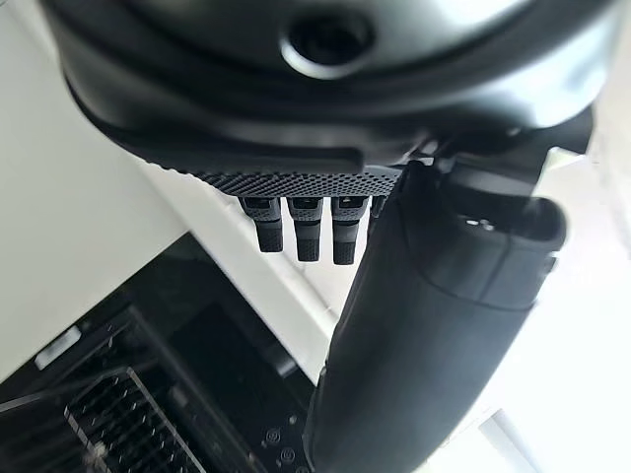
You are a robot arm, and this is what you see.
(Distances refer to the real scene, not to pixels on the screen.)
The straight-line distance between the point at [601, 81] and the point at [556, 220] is 1.0 in.
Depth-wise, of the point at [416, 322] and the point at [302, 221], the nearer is the point at [416, 322].
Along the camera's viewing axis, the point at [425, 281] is 2.7 in out.
